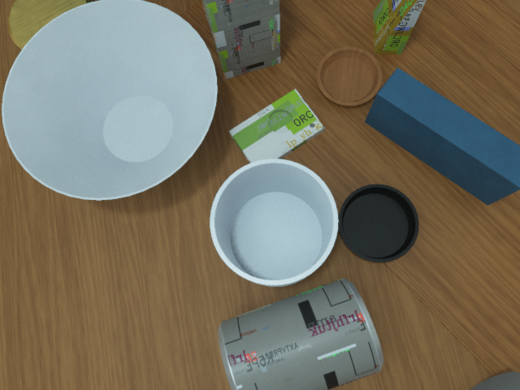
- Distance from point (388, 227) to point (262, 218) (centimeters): 11.3 cm
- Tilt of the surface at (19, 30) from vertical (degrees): 90 deg
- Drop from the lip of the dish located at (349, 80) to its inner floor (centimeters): 0.7 cm
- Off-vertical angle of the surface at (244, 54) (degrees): 0 deg
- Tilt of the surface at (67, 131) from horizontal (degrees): 53 deg
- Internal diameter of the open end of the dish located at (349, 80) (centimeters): 5.5 cm
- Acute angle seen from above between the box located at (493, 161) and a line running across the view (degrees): 38 deg
